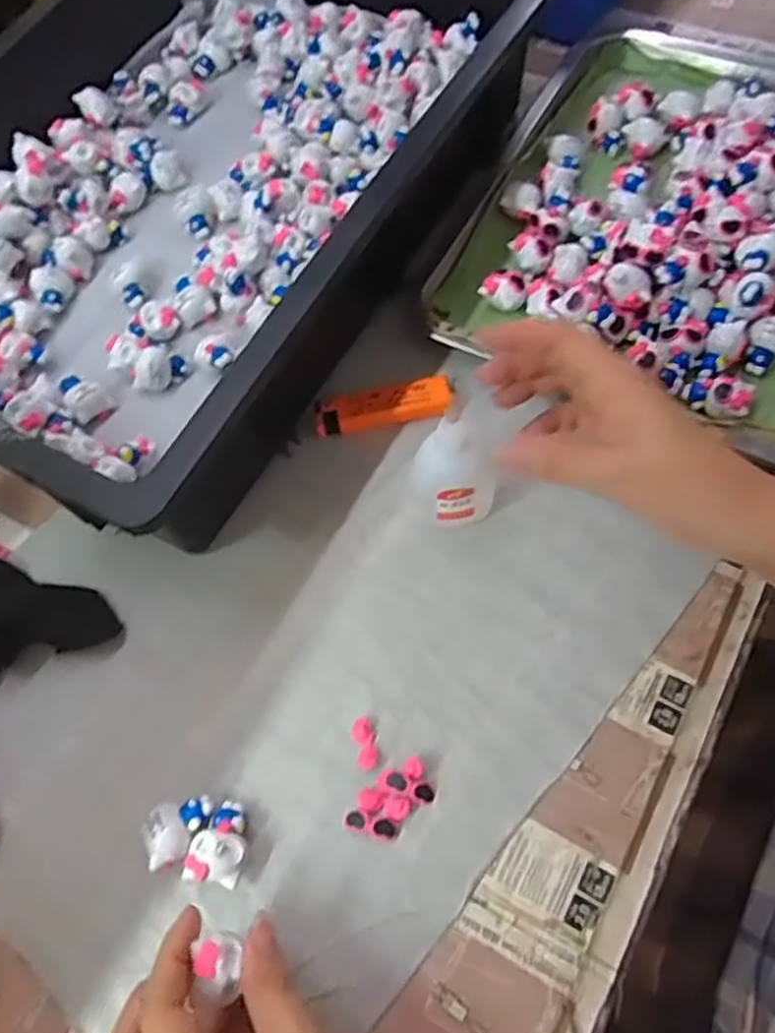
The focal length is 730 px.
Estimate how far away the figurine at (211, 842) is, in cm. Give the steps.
Edges: (229, 800), (208, 882)
True size ≈ 3.8 cm
Size in the image = √((229 - 208)² + (882 - 800)²) = 85 px
Depth = focal length × true size / size in the image = 730 × 3.8 / 85 = 32.6 cm
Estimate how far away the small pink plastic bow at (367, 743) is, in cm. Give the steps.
Edges: (360, 717), (372, 771)
True size ≈ 2.7 cm
Size in the image = √((372 - 360)² + (771 - 717)²) = 55 px
Depth = focal length × true size / size in the image = 730 × 2.7 / 55 = 35.8 cm
